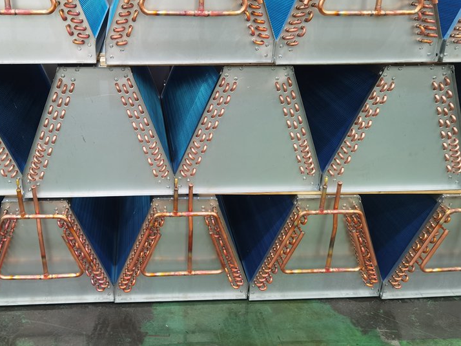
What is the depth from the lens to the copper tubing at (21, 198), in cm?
165.0
